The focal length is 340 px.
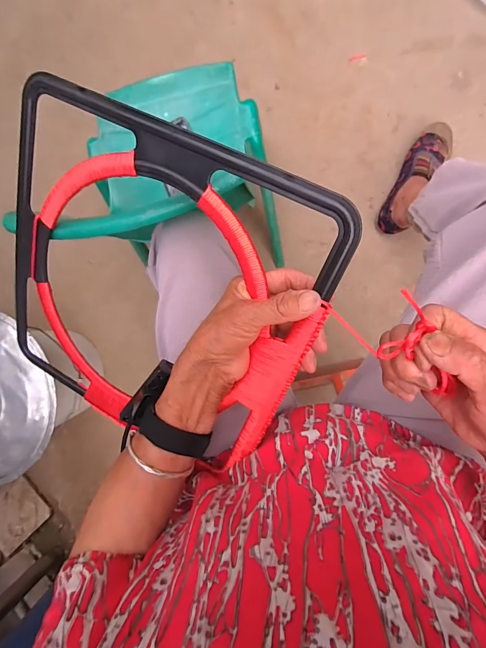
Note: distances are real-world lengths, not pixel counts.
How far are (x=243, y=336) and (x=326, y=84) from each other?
792 millimetres

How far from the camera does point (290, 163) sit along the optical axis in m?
0.782

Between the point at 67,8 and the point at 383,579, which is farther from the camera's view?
the point at 67,8

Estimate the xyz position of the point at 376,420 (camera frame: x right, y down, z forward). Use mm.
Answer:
(152, 110, 383)

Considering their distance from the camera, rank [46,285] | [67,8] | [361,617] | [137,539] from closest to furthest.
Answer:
[361,617], [137,539], [46,285], [67,8]

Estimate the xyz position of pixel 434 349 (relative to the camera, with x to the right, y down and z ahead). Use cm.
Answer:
(12.5, 1.7, 22.0)

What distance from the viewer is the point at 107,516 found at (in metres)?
0.288

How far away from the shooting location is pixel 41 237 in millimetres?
352

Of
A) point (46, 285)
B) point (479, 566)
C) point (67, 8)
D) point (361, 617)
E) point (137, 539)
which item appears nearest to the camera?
point (361, 617)

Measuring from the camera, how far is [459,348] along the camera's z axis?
0.217 m

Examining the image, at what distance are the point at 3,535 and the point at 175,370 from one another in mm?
1158

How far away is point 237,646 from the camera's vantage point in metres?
0.172

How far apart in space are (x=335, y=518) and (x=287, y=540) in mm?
40

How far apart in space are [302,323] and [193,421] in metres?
0.128

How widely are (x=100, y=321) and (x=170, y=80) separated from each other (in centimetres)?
61.8

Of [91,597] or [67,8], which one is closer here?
[91,597]

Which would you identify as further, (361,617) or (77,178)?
(77,178)

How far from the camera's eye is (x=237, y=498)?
29.2 centimetres

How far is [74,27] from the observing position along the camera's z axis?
0.910 m

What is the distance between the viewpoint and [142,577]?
10.34 inches

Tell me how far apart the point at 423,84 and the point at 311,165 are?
29.9cm

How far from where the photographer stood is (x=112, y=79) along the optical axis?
914 mm

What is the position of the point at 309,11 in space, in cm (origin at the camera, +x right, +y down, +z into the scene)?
(15.6, -73.1, 78.7)
